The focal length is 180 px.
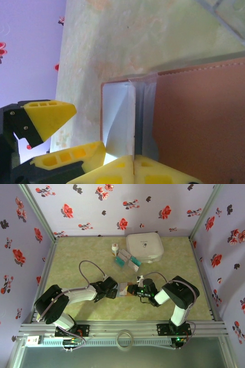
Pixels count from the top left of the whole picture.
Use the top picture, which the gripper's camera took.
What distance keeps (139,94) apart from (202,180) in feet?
0.20

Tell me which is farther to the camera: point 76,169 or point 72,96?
point 72,96

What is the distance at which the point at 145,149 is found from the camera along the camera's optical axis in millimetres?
114

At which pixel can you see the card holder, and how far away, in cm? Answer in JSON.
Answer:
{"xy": [201, 122], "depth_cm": 7.7}

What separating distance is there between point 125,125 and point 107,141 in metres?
0.04

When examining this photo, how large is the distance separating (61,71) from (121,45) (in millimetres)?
401

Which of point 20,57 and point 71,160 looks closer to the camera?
point 71,160

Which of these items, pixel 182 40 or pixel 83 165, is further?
pixel 83 165

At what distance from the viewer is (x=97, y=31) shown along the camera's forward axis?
268 mm

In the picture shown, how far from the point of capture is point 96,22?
0.28 meters

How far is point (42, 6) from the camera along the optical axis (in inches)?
25.35

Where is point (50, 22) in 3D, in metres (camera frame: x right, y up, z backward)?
(-0.264, 0.256, -0.658)

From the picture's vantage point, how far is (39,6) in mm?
640

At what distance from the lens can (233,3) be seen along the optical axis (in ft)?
0.27

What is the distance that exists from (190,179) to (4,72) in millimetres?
687

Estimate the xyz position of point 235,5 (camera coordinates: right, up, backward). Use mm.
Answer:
(53, 41, -81)

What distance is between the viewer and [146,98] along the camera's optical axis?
4.52 inches

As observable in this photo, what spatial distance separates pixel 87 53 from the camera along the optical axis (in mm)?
306
